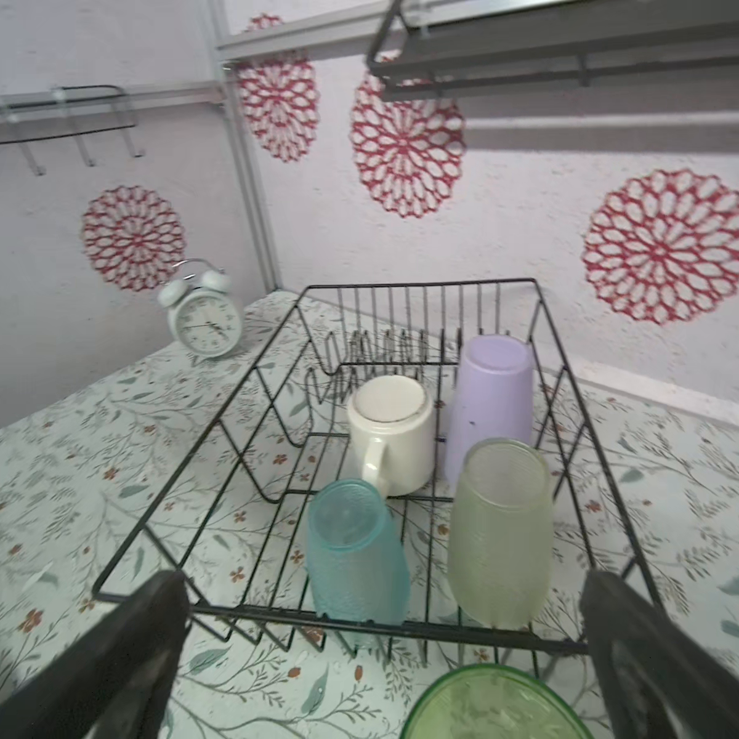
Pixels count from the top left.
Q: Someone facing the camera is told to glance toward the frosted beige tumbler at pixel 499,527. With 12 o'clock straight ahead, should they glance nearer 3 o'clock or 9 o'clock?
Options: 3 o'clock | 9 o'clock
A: 9 o'clock
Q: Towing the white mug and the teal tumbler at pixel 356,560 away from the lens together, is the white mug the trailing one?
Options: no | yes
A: no
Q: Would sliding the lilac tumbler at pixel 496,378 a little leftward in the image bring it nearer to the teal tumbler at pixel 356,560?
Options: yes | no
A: yes
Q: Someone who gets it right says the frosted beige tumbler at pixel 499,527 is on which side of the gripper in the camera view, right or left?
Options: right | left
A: right
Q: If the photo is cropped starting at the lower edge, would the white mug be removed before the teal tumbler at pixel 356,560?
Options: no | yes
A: no
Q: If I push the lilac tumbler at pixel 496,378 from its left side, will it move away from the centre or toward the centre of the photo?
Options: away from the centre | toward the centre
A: away from the centre
